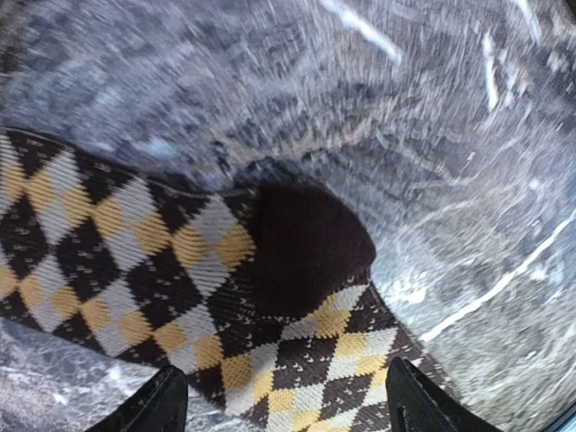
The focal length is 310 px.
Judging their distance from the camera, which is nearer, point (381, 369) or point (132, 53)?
point (132, 53)

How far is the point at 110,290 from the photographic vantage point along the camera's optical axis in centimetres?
10.1

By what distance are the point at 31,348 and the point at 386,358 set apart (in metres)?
0.163

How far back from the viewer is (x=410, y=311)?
0.126 metres

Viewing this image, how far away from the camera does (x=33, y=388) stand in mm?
106

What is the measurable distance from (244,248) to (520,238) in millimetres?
145

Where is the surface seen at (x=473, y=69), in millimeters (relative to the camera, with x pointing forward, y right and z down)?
(113, 90, -69)

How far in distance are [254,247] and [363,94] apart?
70 millimetres

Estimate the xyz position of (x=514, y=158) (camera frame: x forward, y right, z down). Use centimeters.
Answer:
(12.4, 11.9, -3.0)

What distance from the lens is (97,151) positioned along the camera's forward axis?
97 mm

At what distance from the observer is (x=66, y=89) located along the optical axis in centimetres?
9.1

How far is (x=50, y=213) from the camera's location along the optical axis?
9.2cm

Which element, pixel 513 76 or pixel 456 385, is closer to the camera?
pixel 513 76

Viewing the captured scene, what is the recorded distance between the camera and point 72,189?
93 millimetres

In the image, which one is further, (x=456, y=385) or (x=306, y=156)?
(x=456, y=385)

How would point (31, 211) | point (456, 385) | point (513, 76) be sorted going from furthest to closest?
point (456, 385)
point (513, 76)
point (31, 211)

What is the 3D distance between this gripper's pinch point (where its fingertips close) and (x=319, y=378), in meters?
0.033

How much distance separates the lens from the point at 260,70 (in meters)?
0.101

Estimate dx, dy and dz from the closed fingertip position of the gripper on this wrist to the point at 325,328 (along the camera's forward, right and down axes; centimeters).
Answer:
(2.3, 1.5, -1.0)

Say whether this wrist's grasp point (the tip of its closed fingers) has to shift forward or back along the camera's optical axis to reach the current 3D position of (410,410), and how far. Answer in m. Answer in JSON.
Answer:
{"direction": "back", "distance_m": 0.021}

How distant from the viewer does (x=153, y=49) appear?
0.094 metres

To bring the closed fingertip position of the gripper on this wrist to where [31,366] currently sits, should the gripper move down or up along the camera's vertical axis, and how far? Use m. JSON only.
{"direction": "down", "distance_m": 0.019}

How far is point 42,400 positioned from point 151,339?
3.47 inches

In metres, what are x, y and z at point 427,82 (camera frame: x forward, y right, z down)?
(0.111, 0.062, -0.056)

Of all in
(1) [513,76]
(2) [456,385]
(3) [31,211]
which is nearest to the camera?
(3) [31,211]

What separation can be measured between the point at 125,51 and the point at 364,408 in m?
0.185
